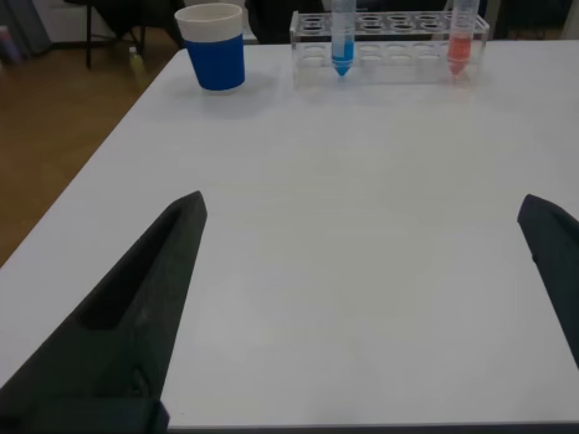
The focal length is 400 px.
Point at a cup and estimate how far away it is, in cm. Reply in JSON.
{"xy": [209, 23], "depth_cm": 43.8}
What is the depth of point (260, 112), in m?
0.467
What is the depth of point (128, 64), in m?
2.513
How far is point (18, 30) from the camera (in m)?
2.520
